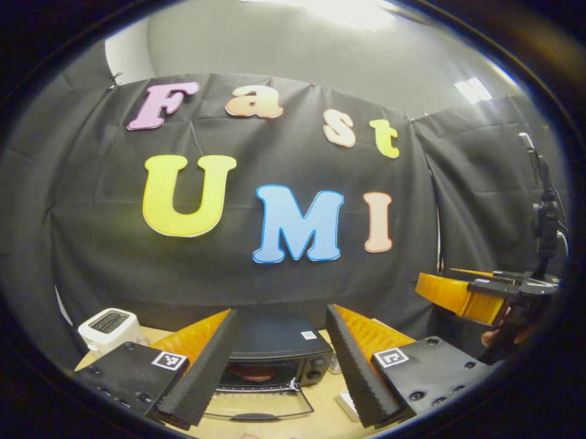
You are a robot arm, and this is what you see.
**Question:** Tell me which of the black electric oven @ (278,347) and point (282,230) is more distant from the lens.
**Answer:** Probably point (282,230).

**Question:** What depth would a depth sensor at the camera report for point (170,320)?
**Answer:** I'd estimate 55.9 cm.

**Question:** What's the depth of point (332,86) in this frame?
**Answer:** Somewhere near 85.2 cm.

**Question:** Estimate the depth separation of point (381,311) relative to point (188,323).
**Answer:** Roughly 30.5 cm.

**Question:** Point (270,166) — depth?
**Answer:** Roughly 71.7 cm from the viewpoint.

